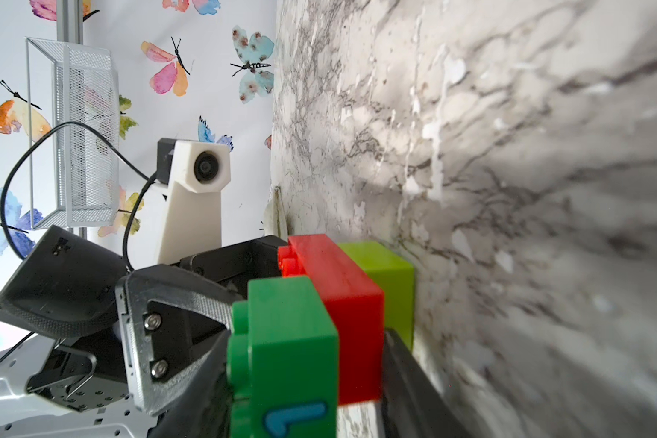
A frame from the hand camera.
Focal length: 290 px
[request] what's the in-plane offset to the lime green brick at [389, 270] from the tool tip's line
[meters]
[reply] right: 0.03 and up: 0.02
[request] How far from the camera would you say the lime green brick at [389, 270] is in meters? Leave out the unit.
[reply] 0.10
